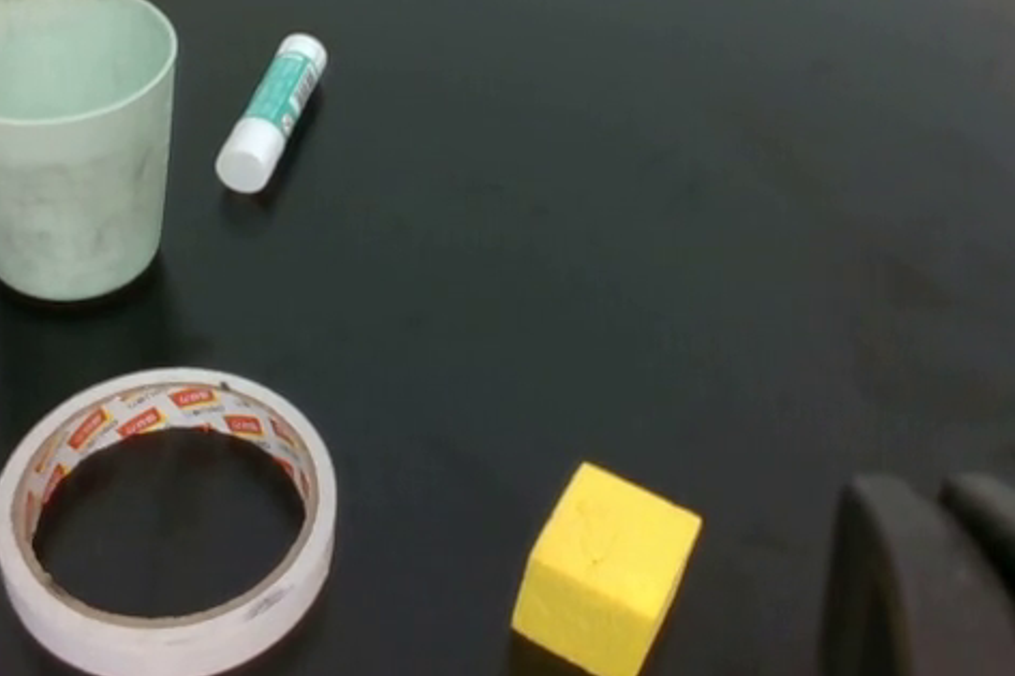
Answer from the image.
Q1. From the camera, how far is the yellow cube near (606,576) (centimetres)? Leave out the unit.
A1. 33.4

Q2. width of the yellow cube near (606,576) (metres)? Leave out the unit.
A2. 0.037

